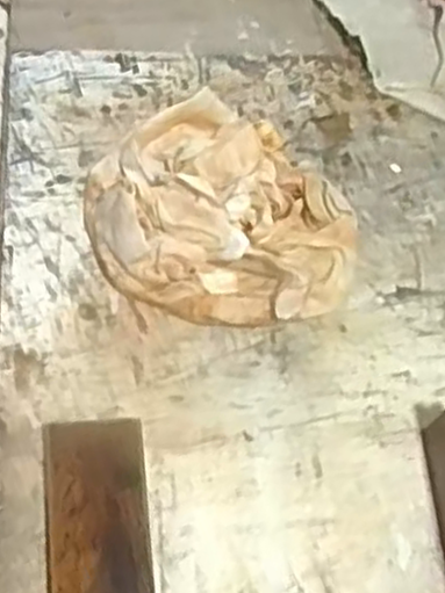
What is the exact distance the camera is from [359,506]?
425 millimetres

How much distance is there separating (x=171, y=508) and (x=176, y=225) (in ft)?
0.453

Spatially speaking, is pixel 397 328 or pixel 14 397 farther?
pixel 397 328

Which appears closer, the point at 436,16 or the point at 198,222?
the point at 198,222

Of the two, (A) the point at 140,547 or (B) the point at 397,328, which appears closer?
(A) the point at 140,547

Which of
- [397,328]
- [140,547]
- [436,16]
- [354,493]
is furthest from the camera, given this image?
[436,16]

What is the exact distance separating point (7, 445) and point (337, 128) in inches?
10.46

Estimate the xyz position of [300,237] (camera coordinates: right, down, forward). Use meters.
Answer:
(0.039, -0.030, 0.449)

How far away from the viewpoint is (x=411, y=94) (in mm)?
536

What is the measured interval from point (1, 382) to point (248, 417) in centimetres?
12.5

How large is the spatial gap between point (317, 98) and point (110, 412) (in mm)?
232

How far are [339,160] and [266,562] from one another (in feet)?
0.767

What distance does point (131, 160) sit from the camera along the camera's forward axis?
1.549 feet

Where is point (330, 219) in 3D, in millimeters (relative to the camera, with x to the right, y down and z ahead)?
(57, -41, 471)

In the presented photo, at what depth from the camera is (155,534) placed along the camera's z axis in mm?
407

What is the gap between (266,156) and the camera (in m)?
0.452

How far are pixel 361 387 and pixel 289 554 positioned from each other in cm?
9.5

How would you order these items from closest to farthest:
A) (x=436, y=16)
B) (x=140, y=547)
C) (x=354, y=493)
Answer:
(x=140, y=547) → (x=354, y=493) → (x=436, y=16)

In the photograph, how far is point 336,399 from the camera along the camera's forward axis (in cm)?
44.7

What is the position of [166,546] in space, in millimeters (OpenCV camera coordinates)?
(-27, 118, 406)

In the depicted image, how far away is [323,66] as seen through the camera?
1.776 ft

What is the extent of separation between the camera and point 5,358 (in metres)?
0.433

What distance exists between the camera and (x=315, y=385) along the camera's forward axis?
0.449 meters
